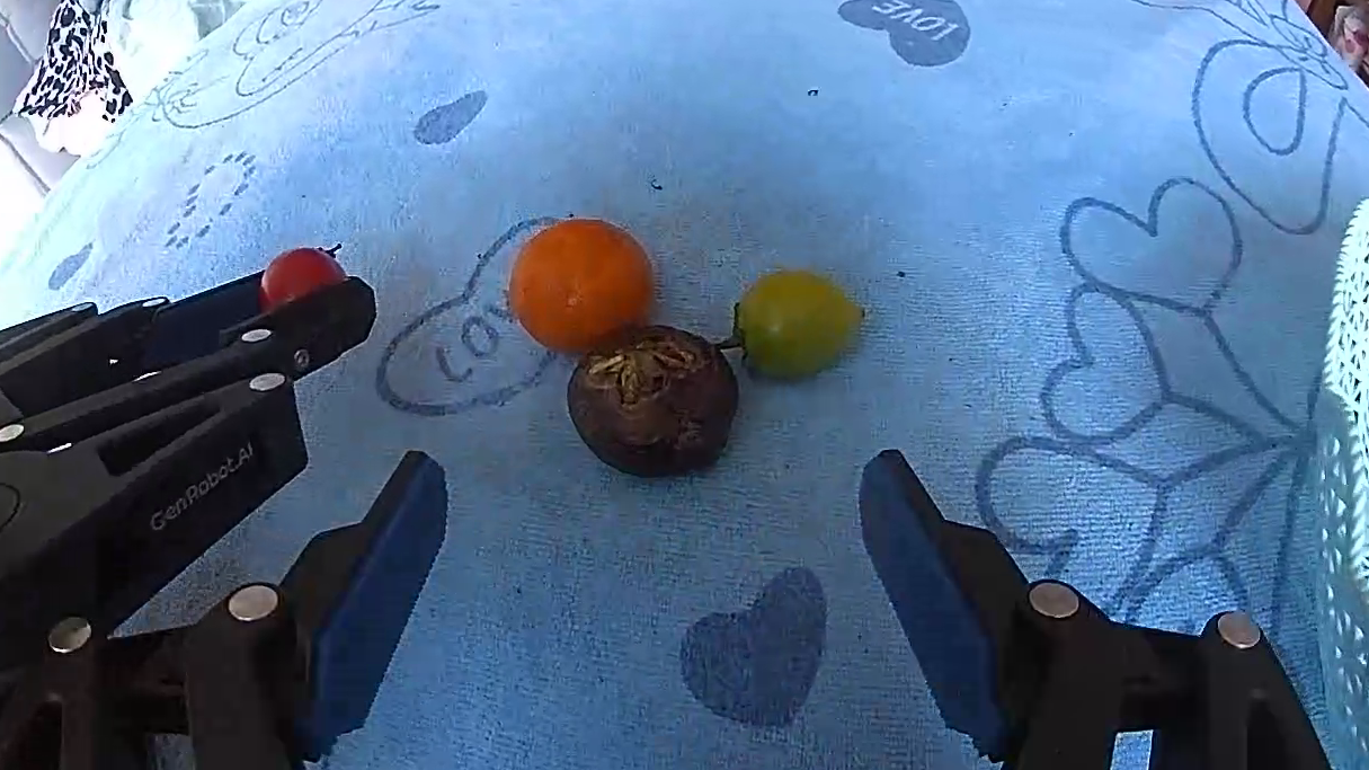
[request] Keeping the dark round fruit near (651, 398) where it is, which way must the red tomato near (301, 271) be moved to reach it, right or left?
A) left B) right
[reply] B
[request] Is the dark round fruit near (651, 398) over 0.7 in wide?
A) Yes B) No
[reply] A
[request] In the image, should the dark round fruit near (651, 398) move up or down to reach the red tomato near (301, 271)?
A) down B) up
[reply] B
